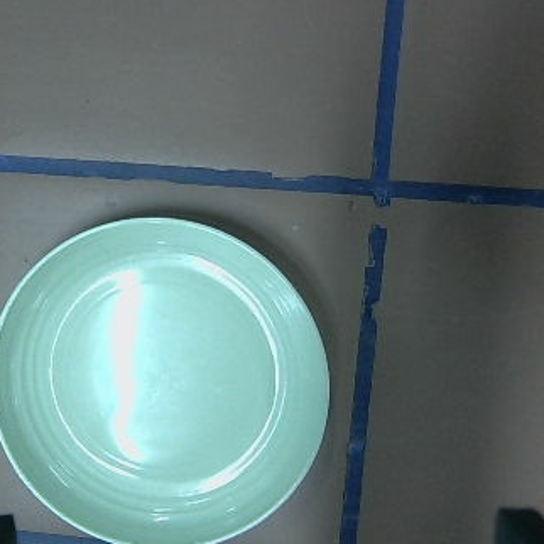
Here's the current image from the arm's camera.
Find a plate. Give the pixel, then the depth in inches. If it isn't there, say 'absent'.
<151, 382>, 19 inches
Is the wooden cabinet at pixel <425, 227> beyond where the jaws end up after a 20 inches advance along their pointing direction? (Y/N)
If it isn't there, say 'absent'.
absent
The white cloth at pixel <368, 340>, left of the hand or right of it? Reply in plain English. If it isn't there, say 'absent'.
absent
